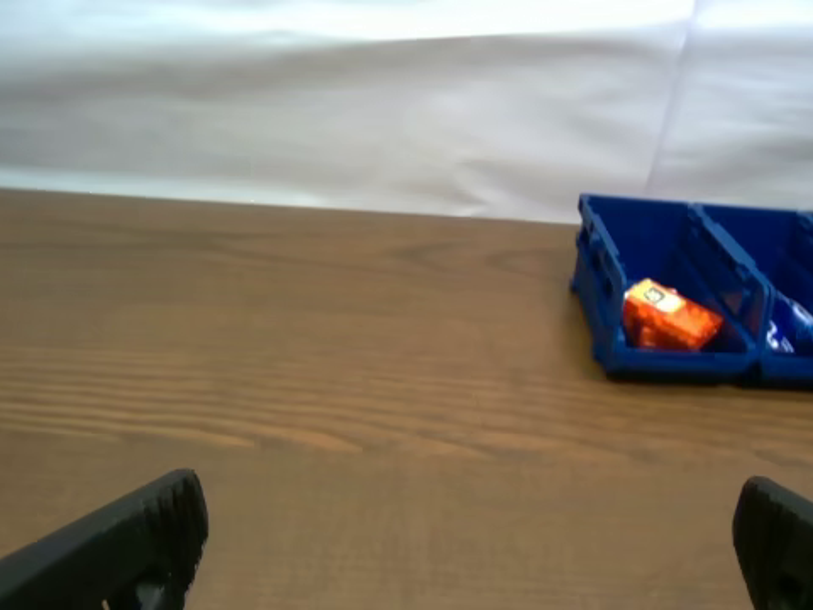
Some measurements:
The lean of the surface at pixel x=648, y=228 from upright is 1 degree.
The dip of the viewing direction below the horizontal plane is 33 degrees.
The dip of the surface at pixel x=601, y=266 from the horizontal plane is 87 degrees.
